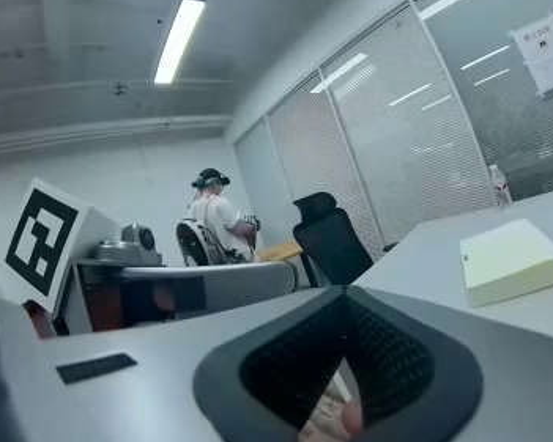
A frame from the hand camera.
(1) Which would the camera see as farther away: point (279, 192) or point (511, 21)?
Solution: point (279, 192)
(2) Point (504, 200) and point (386, 110): which one is nearer to the camera?
Solution: point (504, 200)
(3) Between point (456, 140) and point (426, 246), which is nearer the lens?
Solution: point (426, 246)
(4) What is the depth value of point (263, 98)? In cm, please. A rough figure will do. Don't use digits.
Solution: two hundred ninety-one centimetres
